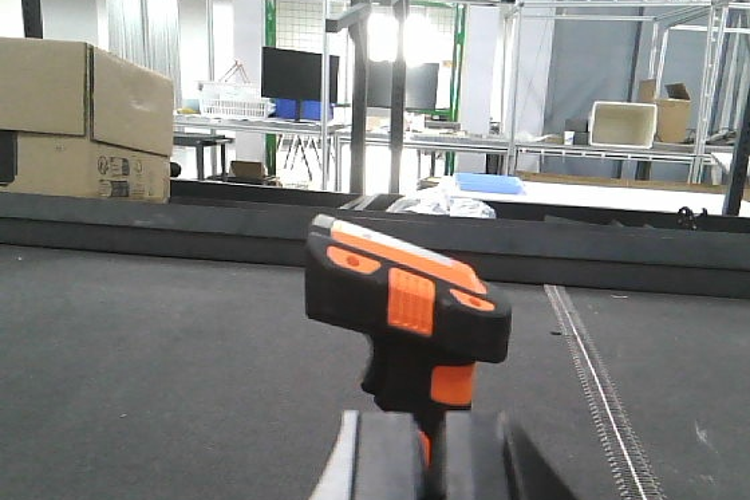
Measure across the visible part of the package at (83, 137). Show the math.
Real size ~ 21.4 cm
Edge pixels: (80, 196), (89, 45)
Size in pixels = sqrt((89 - 80)**2 + (196 - 45)**2) = 151 px
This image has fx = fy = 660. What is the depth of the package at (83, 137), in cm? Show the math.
Distance = focal length * real size / size in pixels = 660 * 21.4 / 151 = 93.5 cm
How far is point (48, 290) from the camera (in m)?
0.78
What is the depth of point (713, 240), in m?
0.89
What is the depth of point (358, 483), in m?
0.10
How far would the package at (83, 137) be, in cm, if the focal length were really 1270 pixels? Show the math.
Distance = focal length * real size / size in pixels = 1270 * 21.4 / 151 = 180.0 cm
